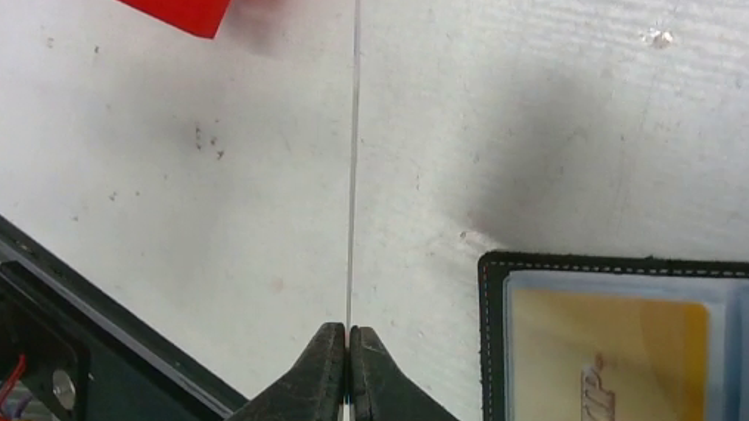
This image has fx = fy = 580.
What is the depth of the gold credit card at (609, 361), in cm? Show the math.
True size ≈ 5.5 cm
Endpoints: (510, 358), (706, 364)
Size in the image = √((706 − 510)² + (364 − 358)²) = 196 px
Distance = focal length × true size / size in the image = 580 × 5.5 / 196 = 16.3 cm
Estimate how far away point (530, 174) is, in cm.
18.1
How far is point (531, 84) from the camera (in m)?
0.18
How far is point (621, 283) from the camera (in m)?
0.16
